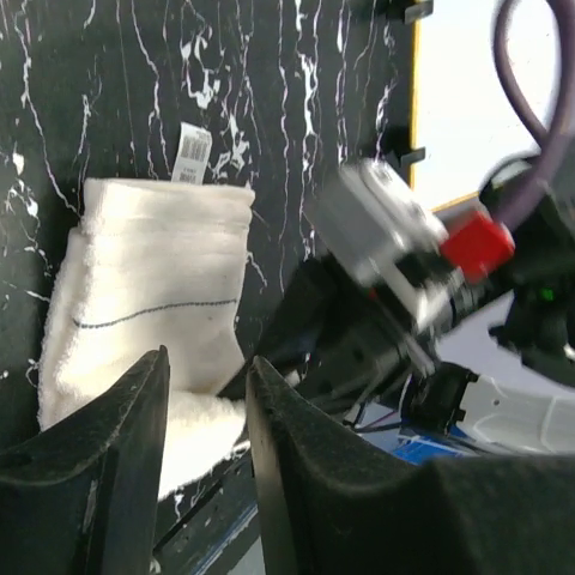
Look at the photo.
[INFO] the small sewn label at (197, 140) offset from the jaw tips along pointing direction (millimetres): 196
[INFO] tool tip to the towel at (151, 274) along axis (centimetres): 11.8
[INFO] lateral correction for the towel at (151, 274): left
